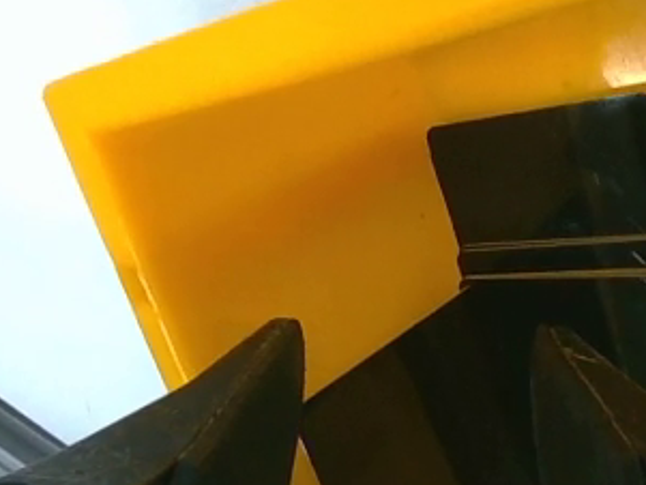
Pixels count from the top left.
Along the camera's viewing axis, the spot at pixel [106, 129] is 0.13 m out.
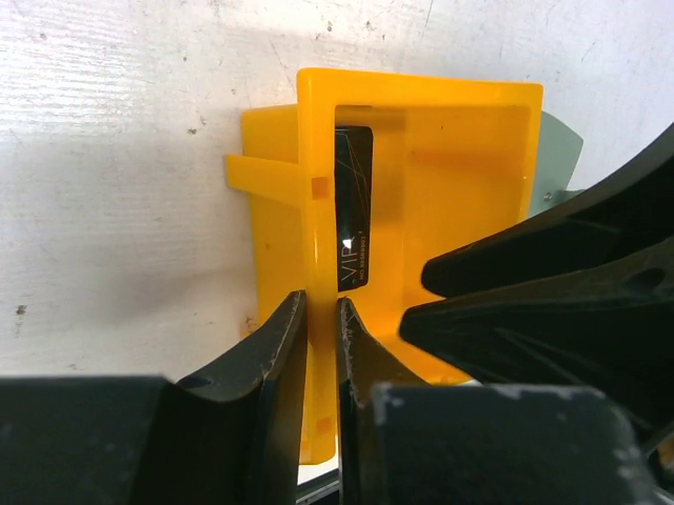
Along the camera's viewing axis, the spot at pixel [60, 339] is 0.17 m out.
